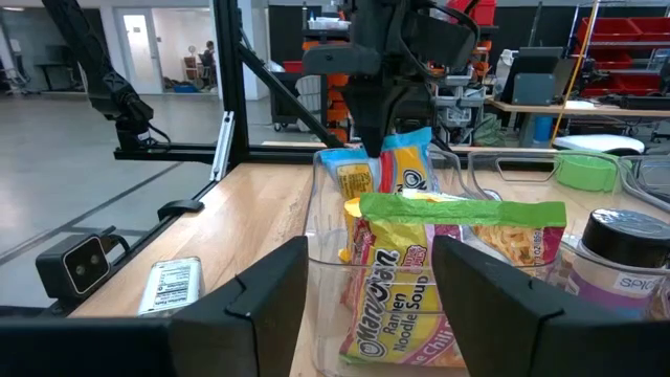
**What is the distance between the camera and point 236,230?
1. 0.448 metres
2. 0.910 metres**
1

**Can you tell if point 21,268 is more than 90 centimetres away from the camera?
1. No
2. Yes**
2

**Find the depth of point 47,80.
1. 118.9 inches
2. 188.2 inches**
2

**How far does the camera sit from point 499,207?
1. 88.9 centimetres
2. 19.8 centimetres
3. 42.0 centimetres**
2

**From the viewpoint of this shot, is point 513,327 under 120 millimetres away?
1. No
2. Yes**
2

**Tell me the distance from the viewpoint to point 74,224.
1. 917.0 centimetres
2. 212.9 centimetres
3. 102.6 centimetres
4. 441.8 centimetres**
2

